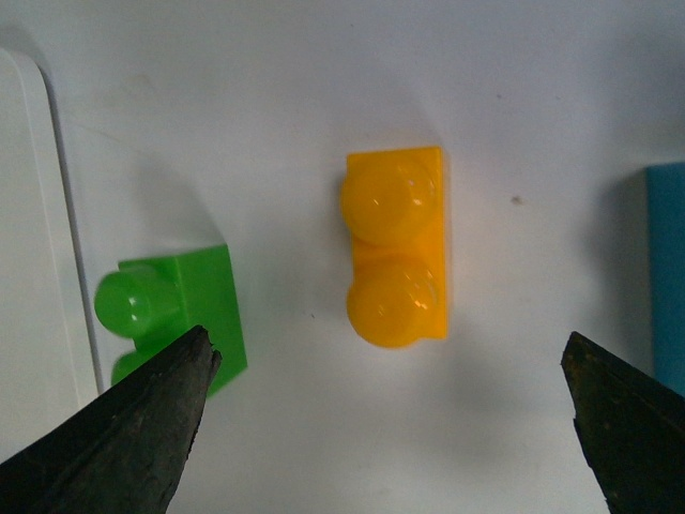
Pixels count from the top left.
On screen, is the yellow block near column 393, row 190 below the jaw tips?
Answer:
no
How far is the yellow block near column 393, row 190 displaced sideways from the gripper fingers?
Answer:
right: 5 millimeters
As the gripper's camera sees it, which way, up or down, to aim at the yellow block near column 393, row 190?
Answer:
up
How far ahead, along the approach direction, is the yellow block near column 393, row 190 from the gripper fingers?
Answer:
43 millimeters
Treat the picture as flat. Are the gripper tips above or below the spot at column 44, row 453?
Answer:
above
